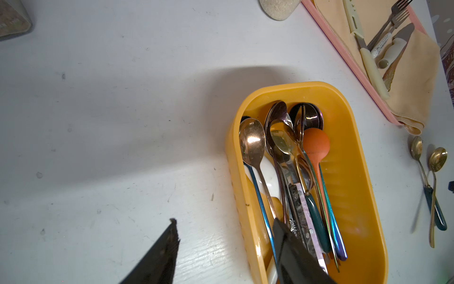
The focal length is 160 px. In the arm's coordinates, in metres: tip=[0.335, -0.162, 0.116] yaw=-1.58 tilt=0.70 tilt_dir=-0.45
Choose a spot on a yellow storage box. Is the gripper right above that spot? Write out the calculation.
Yellow storage box: at (348, 172)
Going straight down, the gripper lands at: (197, 197)
Gap right in the picture: about 0.188 m
Gap up in the picture: about 0.027 m
Picture right, in the arm's axes = (cos(yaw), sin(yaw)) = (cos(-1.58), sin(-1.58)) = (-0.009, -1.000)
Picture up, in the arm's axes = (-sin(yaw), cos(yaw)) = (1.000, -0.009)
Move = gap right * picture right + gap up * picture up = 0.188 * (-0.009, -1.000) + 0.027 * (1.000, -0.009) = (0.025, -0.188) m
Target = tip + move = (0.335, -0.162) + (0.025, -0.188) = (0.360, -0.350) m
Distance to move = sqrt(0.025^2 + (-0.188)^2) = 0.190 m
Lined up (within 0.02 m)? 0.190 >= 0.02, so no
